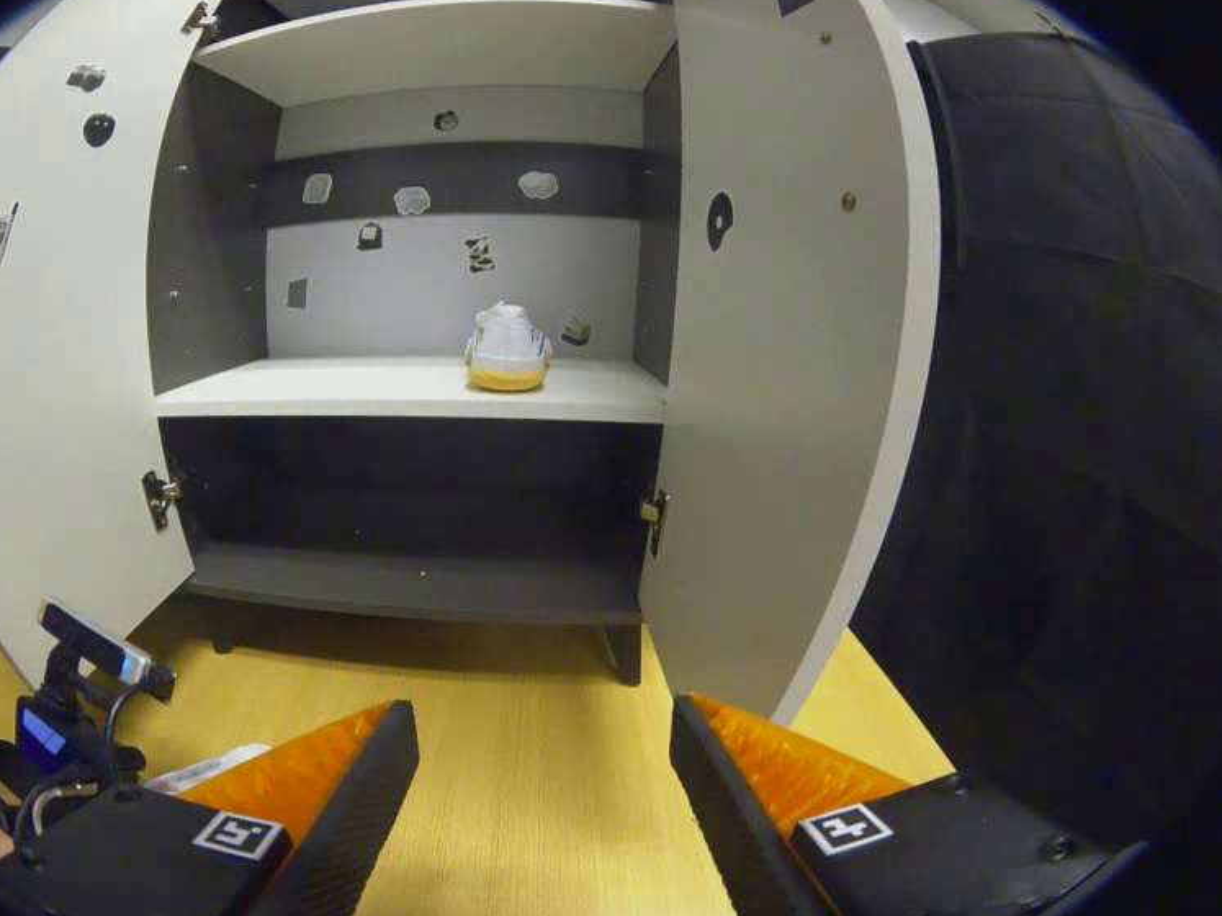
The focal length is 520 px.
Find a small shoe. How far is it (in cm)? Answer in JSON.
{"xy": [511, 345], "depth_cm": 38.6}
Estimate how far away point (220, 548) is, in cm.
50.0
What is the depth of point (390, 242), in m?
0.576
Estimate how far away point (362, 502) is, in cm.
64.6
